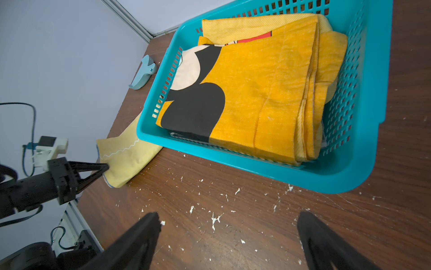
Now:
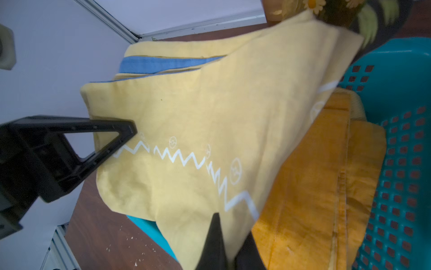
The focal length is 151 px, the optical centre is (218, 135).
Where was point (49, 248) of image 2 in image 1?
[62, 219]
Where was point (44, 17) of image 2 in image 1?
[82, 14]
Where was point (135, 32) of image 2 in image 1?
[150, 31]
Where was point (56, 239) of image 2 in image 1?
[69, 210]
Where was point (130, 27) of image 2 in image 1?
[147, 27]
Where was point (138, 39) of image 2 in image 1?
[153, 37]
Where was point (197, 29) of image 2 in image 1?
hidden
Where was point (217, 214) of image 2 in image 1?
moved
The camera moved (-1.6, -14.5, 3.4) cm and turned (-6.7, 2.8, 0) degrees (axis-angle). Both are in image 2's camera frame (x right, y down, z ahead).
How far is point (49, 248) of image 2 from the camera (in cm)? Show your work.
Same point in image 1: (62, 219)
Lens distortion: small, but non-square pixels can throw off triangulation
Depth ~ 52.9 cm
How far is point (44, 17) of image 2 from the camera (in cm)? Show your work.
Same point in image 1: (82, 14)
Lens distortion: small, but non-square pixels can throw off triangulation
Depth ~ 41.1 cm
